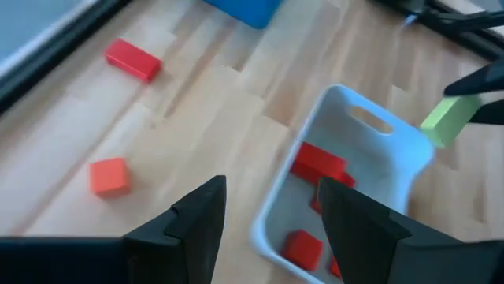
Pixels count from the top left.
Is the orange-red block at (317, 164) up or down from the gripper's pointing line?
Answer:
down
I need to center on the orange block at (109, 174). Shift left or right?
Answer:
left
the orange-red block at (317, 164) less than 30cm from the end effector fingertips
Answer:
yep
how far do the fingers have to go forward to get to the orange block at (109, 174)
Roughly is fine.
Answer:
roughly 0.11m
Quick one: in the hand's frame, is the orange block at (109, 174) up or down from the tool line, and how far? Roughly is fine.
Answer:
0.05m down
